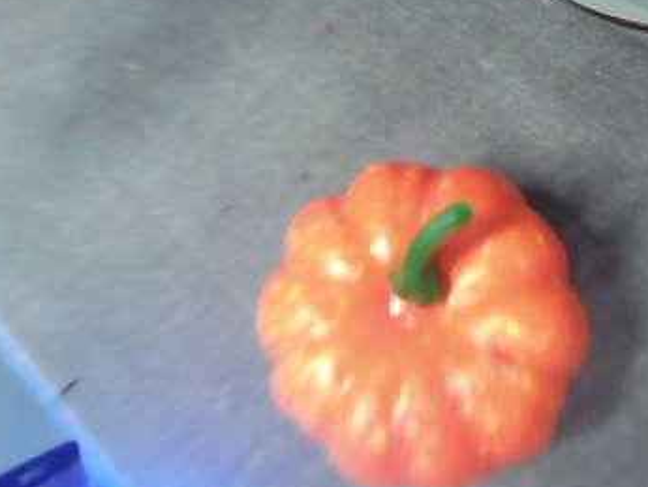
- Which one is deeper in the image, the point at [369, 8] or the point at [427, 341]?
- the point at [369, 8]
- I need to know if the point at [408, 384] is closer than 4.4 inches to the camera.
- no
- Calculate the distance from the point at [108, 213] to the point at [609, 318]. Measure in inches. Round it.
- 6 inches
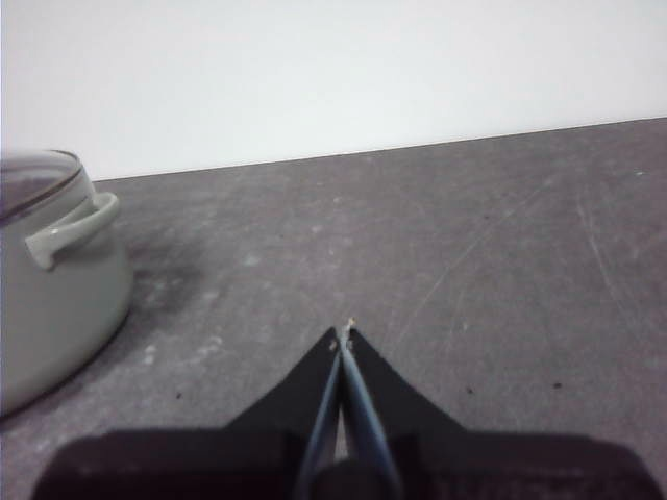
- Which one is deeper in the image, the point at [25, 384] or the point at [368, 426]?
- the point at [25, 384]
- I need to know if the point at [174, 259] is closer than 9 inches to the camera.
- no
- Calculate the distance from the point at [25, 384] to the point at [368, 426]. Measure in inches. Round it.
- 12 inches
